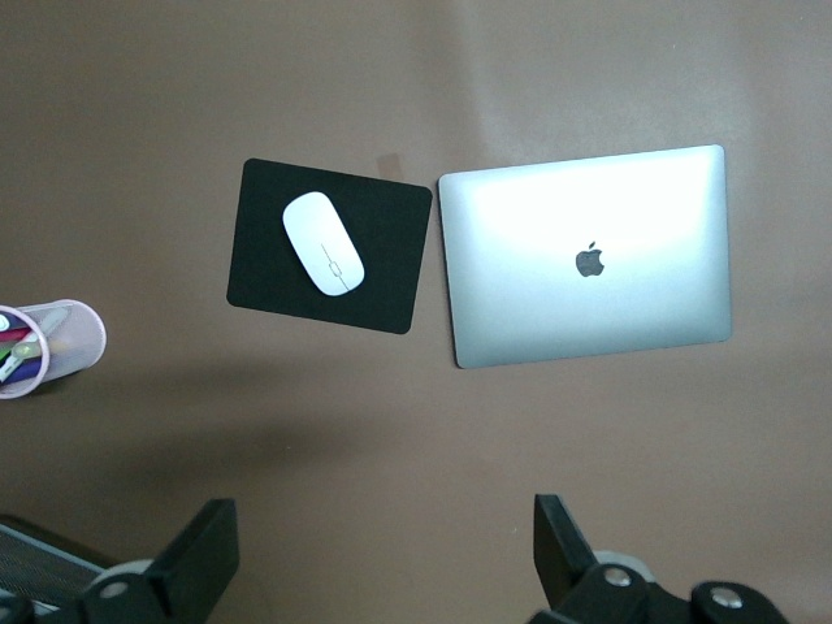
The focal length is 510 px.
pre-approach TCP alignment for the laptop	19.5 cm right; 9.4 cm up
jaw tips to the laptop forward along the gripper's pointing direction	38.2 cm
